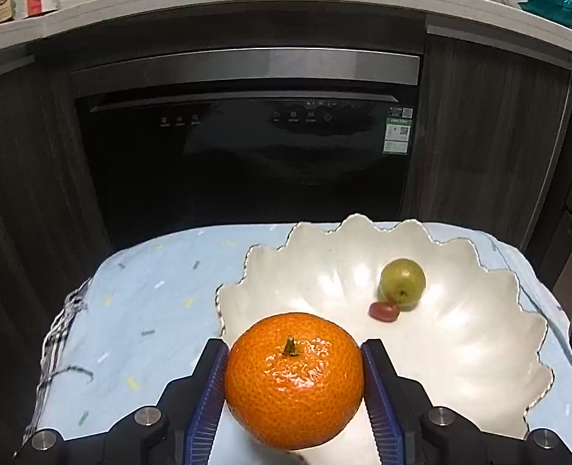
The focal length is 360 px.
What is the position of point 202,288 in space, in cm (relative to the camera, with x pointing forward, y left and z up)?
(39.3, 9.3, -6.2)

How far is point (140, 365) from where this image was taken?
30.4cm

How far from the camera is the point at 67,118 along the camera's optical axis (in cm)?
55.1

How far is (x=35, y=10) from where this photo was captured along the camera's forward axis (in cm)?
47.1

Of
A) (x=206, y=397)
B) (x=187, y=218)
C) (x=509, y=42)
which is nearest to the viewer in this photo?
(x=206, y=397)

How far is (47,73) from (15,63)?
91 millimetres

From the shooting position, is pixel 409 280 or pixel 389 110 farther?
pixel 389 110

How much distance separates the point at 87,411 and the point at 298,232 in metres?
0.270

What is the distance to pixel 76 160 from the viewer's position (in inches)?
23.48

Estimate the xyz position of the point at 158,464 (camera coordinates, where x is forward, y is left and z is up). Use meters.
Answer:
(0.058, 0.026, -0.045)

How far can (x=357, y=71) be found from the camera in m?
0.519

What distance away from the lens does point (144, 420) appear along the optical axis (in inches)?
2.66

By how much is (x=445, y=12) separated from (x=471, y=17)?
0.044 m

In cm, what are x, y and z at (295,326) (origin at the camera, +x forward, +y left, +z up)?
(10.6, -0.3, -2.8)

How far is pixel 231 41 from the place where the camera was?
1.630ft

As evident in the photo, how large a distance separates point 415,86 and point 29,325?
0.742m

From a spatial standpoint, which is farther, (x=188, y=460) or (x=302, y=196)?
(x=302, y=196)

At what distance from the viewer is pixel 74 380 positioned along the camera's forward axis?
27.8 cm

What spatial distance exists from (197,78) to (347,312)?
1.377 feet

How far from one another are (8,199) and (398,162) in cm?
64.6

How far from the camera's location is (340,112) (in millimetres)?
560

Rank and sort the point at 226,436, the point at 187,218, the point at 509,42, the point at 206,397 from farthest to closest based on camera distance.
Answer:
the point at 187,218, the point at 509,42, the point at 226,436, the point at 206,397

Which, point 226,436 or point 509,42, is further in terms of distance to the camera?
point 509,42
